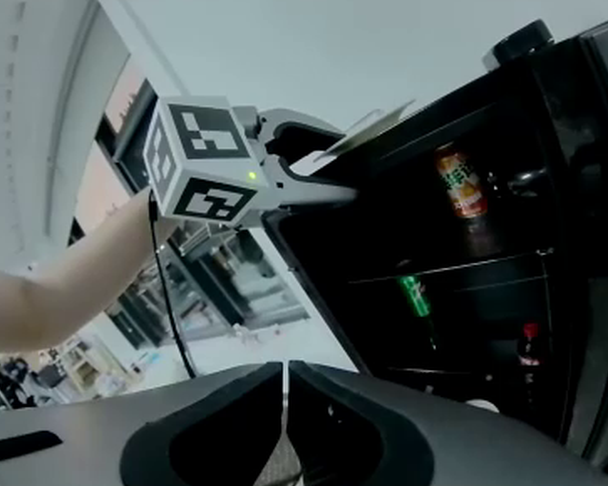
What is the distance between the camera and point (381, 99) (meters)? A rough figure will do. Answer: 0.53 meters
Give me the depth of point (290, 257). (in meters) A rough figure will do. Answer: 0.38 meters
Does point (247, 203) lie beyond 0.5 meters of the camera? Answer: no
